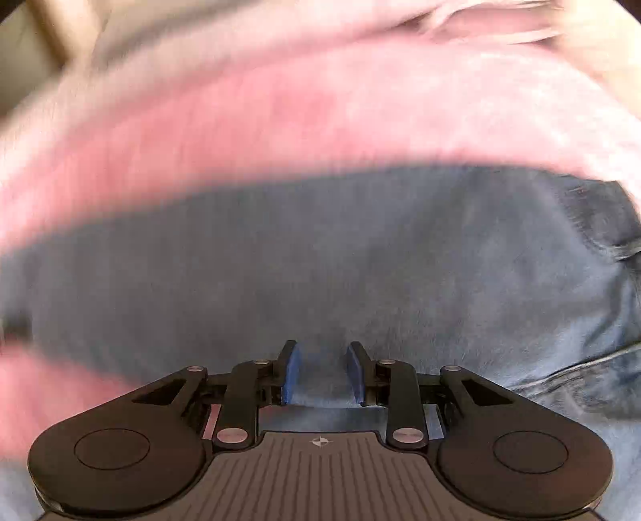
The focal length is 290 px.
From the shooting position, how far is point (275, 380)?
9.7cm

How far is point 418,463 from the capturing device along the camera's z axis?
0.160 ft

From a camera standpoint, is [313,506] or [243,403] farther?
[243,403]

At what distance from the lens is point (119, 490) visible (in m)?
0.03

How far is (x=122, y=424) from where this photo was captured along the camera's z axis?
0.173 feet

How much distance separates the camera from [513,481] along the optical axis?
3.7cm

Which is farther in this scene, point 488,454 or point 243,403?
point 243,403

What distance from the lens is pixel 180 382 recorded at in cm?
8.1

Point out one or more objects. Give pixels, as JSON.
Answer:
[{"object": "jeans", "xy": [320, 261]}, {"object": "pink blanket", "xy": [280, 100]}]

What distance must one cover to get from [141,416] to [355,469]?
0.05m

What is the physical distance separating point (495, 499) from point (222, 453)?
54mm

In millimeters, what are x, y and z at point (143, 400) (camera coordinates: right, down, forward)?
(-49, 34, 69)

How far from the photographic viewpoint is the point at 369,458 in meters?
0.05

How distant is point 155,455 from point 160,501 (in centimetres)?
1.3

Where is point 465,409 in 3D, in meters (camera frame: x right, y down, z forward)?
(0.037, 0.033, 0.064)

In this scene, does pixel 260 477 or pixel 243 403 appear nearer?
pixel 260 477

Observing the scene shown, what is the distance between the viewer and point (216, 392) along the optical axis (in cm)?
8.4

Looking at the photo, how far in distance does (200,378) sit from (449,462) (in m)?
0.07
